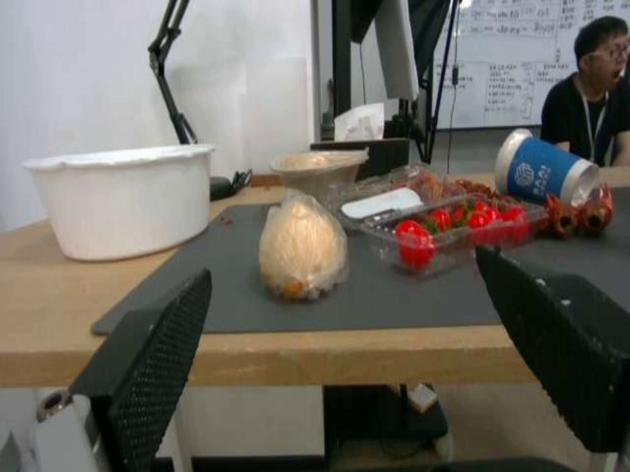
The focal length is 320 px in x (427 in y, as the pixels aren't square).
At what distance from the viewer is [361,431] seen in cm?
112.8

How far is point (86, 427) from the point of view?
0.201ft

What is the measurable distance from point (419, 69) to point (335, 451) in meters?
1.16

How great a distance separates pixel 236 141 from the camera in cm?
84.9

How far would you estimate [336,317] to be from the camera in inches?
9.79

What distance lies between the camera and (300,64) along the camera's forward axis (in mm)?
756

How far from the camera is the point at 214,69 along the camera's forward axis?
81.7 cm

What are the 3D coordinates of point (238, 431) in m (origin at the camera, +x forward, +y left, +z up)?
(1.077, 0.252, -0.486)

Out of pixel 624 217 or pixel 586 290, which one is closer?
pixel 586 290

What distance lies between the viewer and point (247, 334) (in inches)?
9.33

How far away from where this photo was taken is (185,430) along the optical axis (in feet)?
3.56

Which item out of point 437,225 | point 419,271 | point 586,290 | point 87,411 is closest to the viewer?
point 87,411

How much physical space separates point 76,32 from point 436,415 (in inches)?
55.79

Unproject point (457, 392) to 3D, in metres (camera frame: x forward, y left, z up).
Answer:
(1.376, -0.624, -0.498)

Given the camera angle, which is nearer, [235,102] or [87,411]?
[87,411]

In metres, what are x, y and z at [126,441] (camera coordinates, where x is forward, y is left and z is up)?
(0.068, 0.040, -0.033)

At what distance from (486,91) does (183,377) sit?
2843 millimetres

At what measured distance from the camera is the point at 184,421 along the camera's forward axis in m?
1.08

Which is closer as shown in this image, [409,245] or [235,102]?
[409,245]

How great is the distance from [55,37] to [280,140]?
615mm

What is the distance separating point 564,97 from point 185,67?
6.177 feet

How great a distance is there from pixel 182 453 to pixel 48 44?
38.05 inches

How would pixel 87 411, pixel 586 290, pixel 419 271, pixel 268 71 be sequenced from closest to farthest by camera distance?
pixel 87 411
pixel 586 290
pixel 419 271
pixel 268 71
